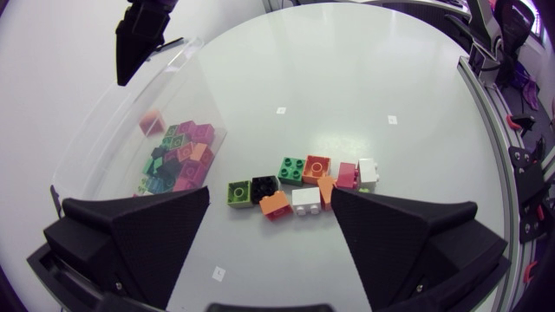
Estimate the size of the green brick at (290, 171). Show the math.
Actual size ≈ 3.3 cm
Edge pixels: (289, 183), (293, 158)
Apparent size = √((293 - 289)² + (183 - 158)²) = 25 px
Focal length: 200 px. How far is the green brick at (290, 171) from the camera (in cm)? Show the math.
Depth = focal length × actual size / apparent size = 200 × 3.3 / 25 = 26.4 cm
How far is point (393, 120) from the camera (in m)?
0.274
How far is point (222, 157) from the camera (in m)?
0.322
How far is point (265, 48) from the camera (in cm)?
53.0
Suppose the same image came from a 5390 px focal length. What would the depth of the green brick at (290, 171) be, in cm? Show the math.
Depth = focal length × actual size / apparent size = 5390 × 3.3 / 25 = 711.5 cm
